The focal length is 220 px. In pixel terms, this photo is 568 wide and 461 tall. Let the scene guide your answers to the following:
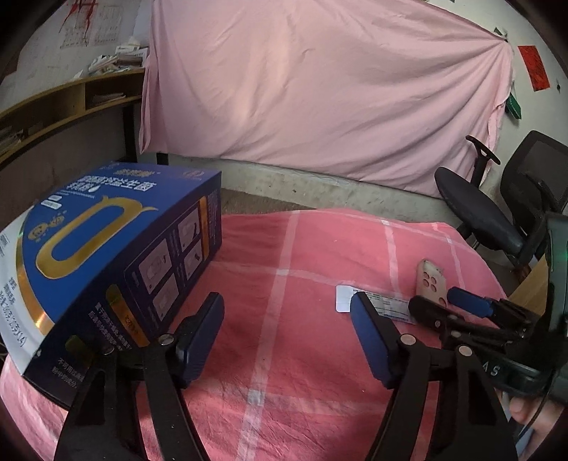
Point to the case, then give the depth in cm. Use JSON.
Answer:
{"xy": [431, 284], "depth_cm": 16.9}

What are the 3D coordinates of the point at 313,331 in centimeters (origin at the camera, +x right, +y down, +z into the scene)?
(1.7, 5.6, 12.4)

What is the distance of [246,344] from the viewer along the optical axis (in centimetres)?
11.3

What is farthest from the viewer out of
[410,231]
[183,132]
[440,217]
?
[440,217]

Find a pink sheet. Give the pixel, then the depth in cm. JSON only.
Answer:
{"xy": [302, 89], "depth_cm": 77.7}

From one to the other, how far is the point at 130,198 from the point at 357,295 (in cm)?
13.4

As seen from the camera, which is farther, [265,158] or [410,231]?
[265,158]

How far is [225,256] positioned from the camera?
0.572 ft

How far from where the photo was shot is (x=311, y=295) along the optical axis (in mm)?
146

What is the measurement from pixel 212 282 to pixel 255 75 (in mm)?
965

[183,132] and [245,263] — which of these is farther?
[183,132]

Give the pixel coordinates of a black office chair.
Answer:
[497, 213]

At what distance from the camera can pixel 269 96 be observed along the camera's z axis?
0.809m

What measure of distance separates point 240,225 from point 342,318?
0.129 meters

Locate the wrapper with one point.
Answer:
[346,301]

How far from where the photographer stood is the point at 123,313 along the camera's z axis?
71mm

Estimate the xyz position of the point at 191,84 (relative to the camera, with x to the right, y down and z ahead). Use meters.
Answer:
(-0.442, -0.731, 0.760)

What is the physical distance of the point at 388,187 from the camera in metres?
1.028

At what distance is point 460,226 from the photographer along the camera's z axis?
646 millimetres

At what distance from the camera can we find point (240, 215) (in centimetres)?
22.2

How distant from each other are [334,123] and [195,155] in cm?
70.0
